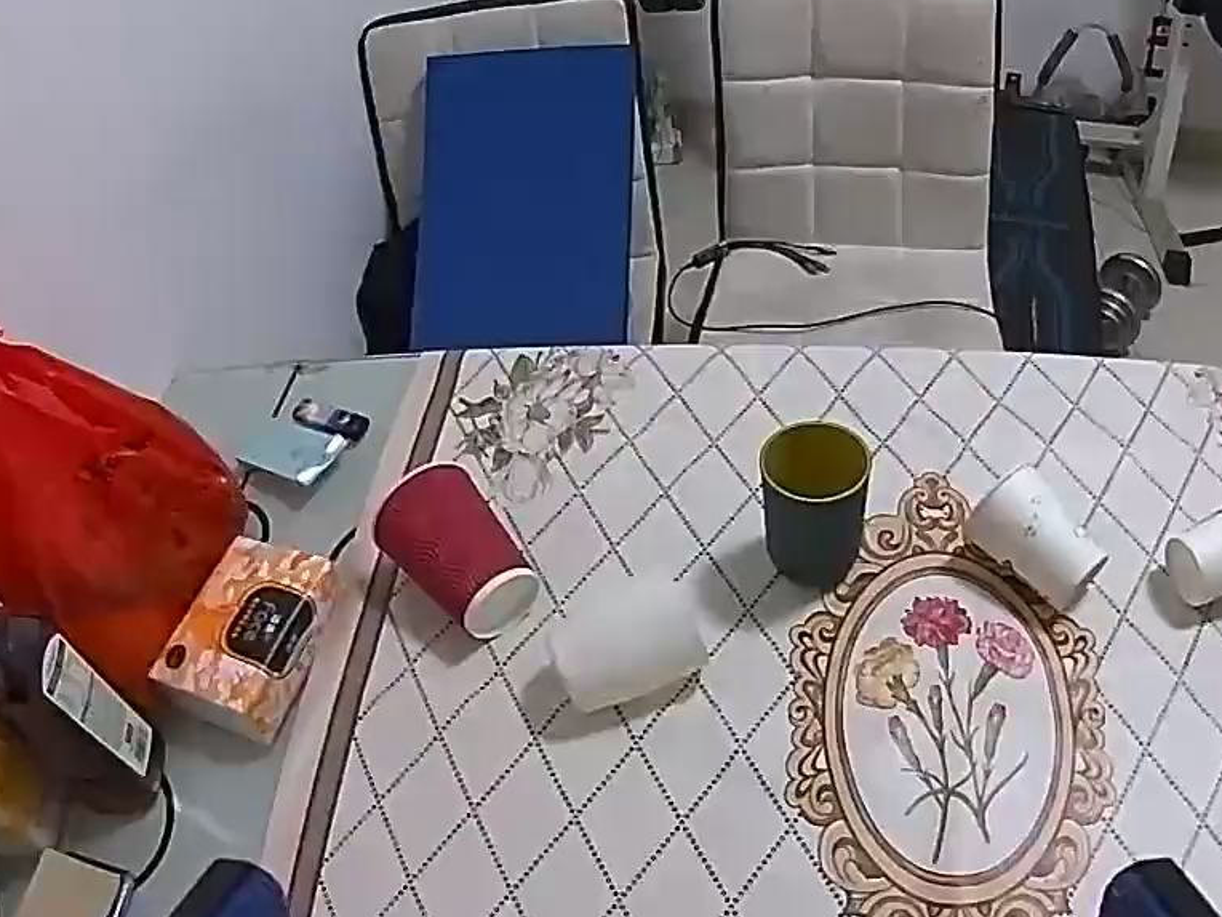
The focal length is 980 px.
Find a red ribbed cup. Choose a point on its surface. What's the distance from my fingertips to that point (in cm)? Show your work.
Where the fingertips would meet: at (689, 826), depth ~ 13.1 cm
Red ribbed cup: at (456, 549), depth ~ 64.7 cm
Ahead = object depth - fingertip depth = 64.7 - 13.1 = 51.6 cm
Right of the fingertips ~ -15.8 cm
Down from the fingertips ~ -4.9 cm
Distance = sqrt(ahead**2 + right**2 + down**2) = sqrt(51.6**2 + (-15.8)**2 + (-4.9)**2) = 54.2 cm
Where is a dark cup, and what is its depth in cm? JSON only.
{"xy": [816, 501], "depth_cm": 60.2}
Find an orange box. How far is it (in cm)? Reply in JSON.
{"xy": [248, 637], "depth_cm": 63.3}
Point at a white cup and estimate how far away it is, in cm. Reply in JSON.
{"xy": [629, 645], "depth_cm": 61.2}
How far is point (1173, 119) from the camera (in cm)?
193.5
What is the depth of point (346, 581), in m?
0.723
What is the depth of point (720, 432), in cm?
78.2
